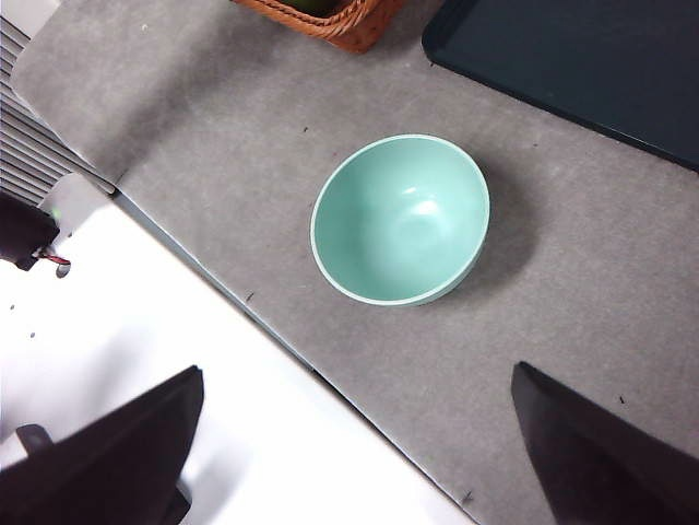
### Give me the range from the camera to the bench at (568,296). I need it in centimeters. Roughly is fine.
The bench at (568,296) sits about 32 centimeters away.

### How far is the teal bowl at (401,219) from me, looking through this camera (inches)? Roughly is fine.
The camera is 15 inches from the teal bowl at (401,219).

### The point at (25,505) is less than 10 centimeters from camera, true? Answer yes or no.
Yes

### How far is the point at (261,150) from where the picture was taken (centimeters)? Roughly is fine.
It's roughly 45 centimeters from the lens.

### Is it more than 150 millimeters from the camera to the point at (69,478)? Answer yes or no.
No

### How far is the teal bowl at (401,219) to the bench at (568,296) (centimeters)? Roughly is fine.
Just about 13 centimeters.

